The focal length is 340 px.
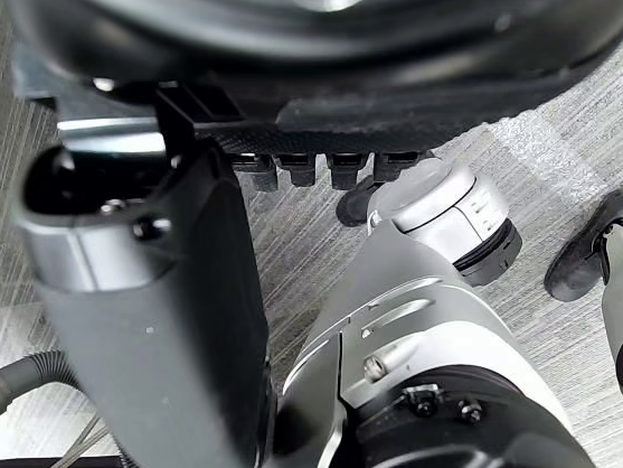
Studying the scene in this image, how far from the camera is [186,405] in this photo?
2.59 inches

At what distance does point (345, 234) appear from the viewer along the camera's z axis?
67.6 cm

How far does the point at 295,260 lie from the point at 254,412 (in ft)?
2.158

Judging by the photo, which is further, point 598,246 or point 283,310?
point 283,310

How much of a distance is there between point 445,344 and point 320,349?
0.178 feet

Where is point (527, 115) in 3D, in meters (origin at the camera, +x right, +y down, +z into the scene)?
(0.348, -0.190, 0.551)

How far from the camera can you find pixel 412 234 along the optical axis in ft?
0.858

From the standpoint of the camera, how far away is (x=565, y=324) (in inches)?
24.83

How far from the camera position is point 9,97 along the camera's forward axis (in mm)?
744

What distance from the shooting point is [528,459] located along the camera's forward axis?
0.080m

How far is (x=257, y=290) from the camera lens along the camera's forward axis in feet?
0.263

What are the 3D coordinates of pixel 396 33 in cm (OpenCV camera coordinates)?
(1.2, -2.7, 4.7)

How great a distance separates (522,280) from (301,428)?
65.9 cm

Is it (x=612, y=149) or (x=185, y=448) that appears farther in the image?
(x=612, y=149)

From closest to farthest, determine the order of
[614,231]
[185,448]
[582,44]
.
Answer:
[582,44], [185,448], [614,231]

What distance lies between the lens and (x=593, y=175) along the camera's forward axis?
548 mm

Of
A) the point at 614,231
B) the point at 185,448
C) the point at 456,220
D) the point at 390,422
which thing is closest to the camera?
the point at 185,448

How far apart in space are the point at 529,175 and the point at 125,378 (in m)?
0.665

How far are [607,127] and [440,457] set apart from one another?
2.146 feet

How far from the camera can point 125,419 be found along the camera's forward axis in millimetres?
65

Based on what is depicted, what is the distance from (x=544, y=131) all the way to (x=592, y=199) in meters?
0.141

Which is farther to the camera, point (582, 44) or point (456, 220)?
point (456, 220)

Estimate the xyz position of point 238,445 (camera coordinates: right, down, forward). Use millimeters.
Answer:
(-17, 49, 76)
